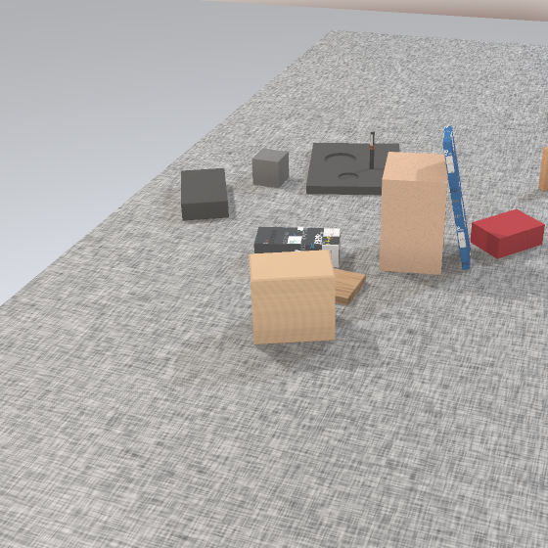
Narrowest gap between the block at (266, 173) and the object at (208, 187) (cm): 3
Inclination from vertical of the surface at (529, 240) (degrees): 0
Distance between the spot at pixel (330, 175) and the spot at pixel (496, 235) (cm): 25
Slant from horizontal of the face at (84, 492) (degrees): 0
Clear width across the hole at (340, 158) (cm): 4
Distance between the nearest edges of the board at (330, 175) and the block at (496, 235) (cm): 14
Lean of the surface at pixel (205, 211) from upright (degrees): 0
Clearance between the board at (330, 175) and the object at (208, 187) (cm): 10
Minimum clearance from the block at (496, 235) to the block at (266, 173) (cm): 26
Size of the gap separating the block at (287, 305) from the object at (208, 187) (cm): 22
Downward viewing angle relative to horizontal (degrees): 30
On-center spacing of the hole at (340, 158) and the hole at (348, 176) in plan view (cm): 6
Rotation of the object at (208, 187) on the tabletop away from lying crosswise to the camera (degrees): 85
